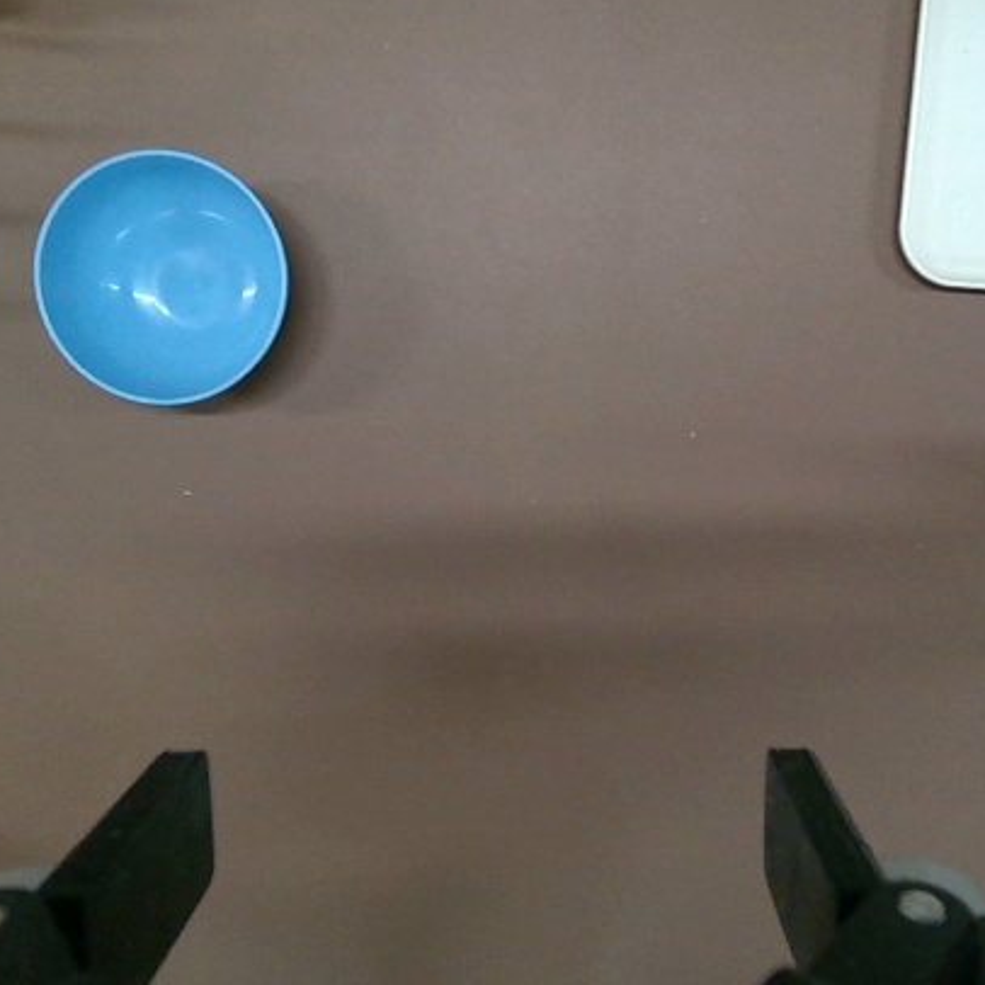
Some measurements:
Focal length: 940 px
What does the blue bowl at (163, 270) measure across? 131 mm.
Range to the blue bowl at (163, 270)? 538 mm.
